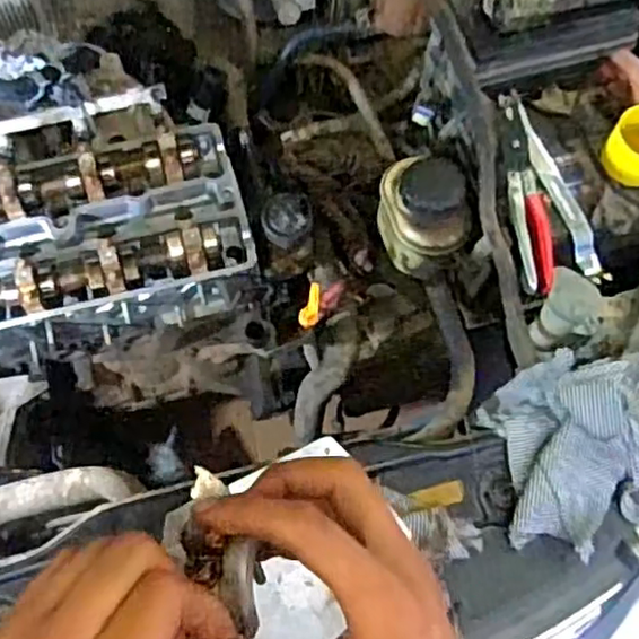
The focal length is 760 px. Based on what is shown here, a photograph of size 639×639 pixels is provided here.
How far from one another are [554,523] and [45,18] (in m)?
0.92

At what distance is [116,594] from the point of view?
0.26 m

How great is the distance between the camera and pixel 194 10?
1.13 meters

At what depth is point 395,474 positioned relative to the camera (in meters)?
0.70

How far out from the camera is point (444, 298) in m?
0.85

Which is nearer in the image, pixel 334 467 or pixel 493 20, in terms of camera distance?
pixel 334 467

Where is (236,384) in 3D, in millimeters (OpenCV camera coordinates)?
(-128, 100, 1116)

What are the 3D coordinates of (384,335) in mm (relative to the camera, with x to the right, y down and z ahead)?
(83, 26, 1051)

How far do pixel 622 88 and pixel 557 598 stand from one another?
55.1 cm

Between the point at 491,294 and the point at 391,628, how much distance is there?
0.61 metres

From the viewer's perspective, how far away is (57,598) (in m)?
0.26

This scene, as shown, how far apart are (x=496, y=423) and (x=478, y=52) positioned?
405mm

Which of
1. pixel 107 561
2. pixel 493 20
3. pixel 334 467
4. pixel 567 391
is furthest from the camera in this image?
pixel 493 20

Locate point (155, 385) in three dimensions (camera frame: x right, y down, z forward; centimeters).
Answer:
(-25.1, 10.2, 111.4)

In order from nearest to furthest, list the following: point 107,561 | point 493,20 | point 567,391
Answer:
point 107,561, point 567,391, point 493,20

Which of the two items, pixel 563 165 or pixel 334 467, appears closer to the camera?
pixel 334 467

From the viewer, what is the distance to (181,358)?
1095mm

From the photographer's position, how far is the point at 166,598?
267mm

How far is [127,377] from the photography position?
1080 mm

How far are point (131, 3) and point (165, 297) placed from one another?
1.553ft

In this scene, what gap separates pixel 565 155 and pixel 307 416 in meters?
0.46

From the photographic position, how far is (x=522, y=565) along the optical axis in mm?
717

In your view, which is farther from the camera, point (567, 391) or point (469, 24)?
point (469, 24)
